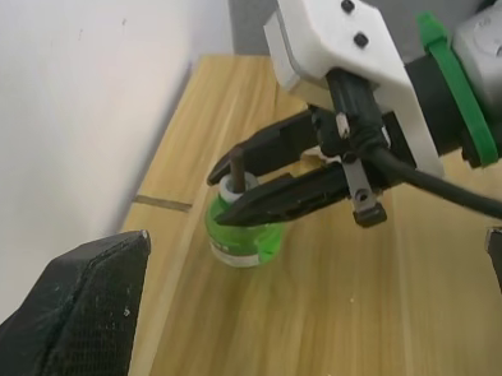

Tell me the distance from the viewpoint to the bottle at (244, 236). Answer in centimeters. 29.5
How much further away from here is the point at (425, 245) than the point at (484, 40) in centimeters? 9.7
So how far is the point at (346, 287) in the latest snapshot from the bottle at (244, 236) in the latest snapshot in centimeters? 6.7
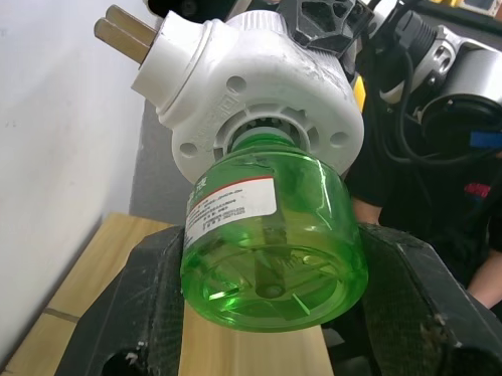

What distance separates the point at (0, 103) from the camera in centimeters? 26.1
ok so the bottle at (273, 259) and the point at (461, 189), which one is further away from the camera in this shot point at (461, 189)
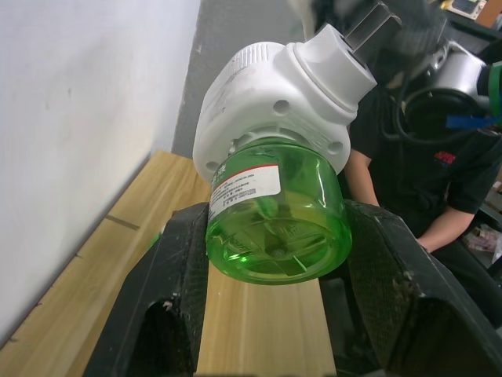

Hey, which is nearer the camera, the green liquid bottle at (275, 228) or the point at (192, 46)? green liquid bottle at (275, 228)
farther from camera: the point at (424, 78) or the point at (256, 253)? point at (424, 78)
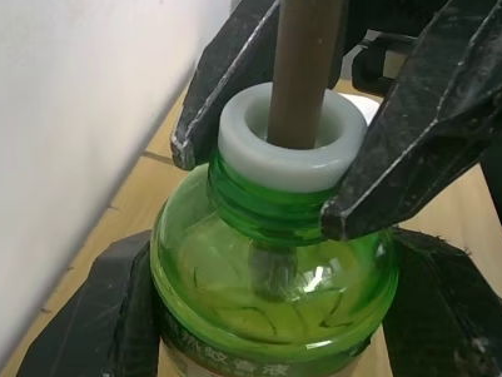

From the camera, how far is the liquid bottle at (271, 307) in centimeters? 6.9
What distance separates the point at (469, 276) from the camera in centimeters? 7.0
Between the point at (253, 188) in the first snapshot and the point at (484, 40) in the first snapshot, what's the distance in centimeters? 13.2
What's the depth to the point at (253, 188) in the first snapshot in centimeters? 27.1
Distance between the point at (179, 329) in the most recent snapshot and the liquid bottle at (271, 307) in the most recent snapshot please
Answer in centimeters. 1.5
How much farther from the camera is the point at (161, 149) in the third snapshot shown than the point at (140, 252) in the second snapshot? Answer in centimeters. 57.0
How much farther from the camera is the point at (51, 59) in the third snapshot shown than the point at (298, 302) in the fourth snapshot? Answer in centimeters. 15.2
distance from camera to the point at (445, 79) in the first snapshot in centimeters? 21.8
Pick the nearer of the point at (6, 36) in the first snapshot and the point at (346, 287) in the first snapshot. point at (6, 36) in the first snapshot
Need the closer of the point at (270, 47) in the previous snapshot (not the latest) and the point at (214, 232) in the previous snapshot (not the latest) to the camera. point at (214, 232) in the previous snapshot (not the latest)
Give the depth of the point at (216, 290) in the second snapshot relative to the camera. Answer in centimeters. 8.9
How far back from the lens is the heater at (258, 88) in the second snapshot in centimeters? 11.0
